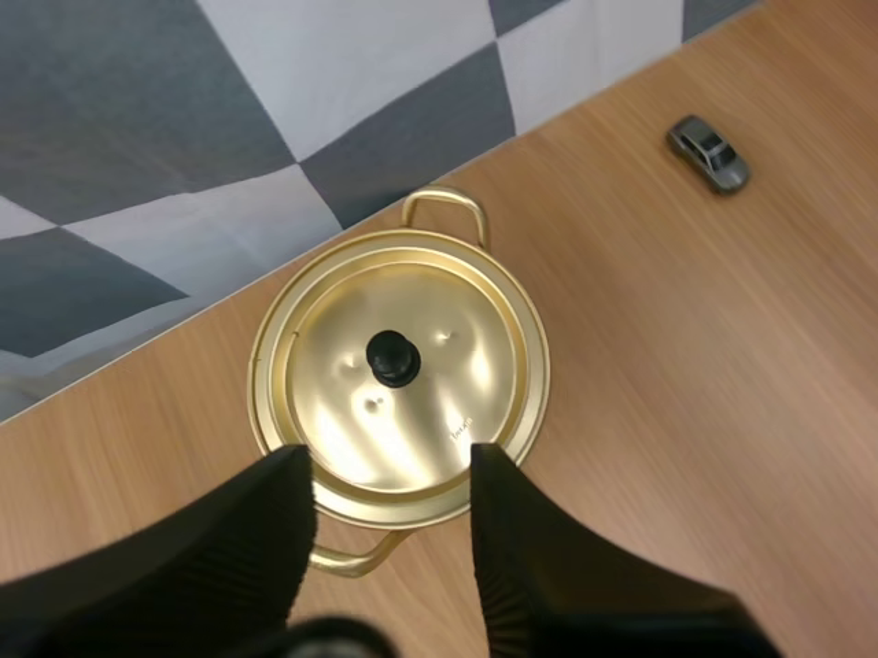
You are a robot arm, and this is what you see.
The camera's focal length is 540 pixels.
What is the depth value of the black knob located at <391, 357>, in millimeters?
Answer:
about 275 mm
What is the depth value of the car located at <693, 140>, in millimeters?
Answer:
about 377 mm
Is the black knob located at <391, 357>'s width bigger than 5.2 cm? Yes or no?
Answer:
no
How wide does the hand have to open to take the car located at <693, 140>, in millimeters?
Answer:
about 27 mm
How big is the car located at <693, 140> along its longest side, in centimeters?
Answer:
about 6.5 cm
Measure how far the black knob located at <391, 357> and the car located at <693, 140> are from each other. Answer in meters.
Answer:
about 0.272 m
